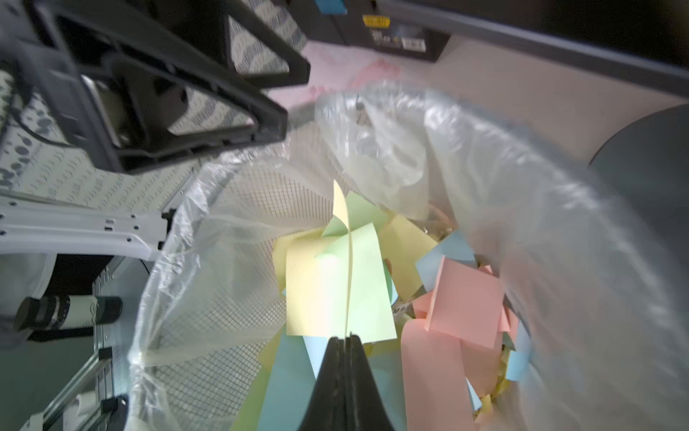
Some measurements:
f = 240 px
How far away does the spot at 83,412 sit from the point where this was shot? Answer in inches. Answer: 24.0in, roughly.
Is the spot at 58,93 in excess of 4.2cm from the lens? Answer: Yes.
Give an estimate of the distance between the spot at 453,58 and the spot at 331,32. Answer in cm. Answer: Close to 26.4cm.
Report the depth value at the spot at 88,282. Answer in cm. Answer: Roughly 79.5cm.
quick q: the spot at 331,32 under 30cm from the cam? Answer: No.
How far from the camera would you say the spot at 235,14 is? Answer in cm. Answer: 11.0cm or so.
